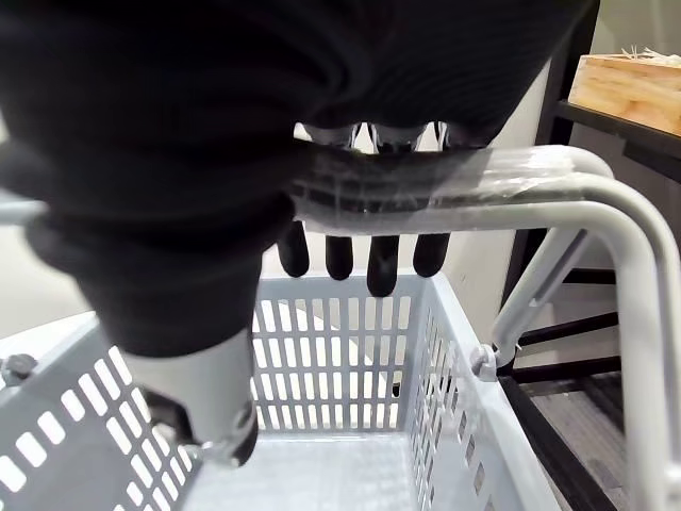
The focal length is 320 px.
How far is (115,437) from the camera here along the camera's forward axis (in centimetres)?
24.8

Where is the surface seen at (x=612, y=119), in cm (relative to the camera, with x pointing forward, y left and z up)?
(44.6, -39.2, 20.8)

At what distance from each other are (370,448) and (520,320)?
0.254 metres

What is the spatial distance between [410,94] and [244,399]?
0.266ft

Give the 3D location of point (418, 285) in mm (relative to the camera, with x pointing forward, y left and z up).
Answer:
(275, -74, -15)

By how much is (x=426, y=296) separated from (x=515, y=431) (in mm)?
128

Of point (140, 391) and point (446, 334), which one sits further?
point (446, 334)

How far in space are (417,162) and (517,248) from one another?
0.666 m

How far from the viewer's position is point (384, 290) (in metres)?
0.151

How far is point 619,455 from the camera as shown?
0.685 meters

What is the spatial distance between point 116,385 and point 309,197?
262 mm

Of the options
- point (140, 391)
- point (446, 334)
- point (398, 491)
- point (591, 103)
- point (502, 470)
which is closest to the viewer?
point (140, 391)

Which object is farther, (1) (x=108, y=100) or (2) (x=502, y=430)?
(2) (x=502, y=430)

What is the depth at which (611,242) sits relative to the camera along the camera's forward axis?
0.082 metres

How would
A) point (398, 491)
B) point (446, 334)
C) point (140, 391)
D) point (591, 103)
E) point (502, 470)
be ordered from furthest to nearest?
point (591, 103) > point (398, 491) > point (446, 334) > point (502, 470) > point (140, 391)

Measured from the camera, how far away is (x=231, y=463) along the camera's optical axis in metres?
0.087

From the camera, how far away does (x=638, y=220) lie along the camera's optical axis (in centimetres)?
7.9

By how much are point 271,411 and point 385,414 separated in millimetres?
123

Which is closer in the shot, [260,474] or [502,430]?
[502,430]

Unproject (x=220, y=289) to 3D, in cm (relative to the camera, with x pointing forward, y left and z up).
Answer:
(6.2, 2.2, -0.4)

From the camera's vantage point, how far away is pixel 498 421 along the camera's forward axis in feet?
0.510

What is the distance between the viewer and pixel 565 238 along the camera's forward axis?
4.33 inches

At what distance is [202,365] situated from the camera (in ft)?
0.224
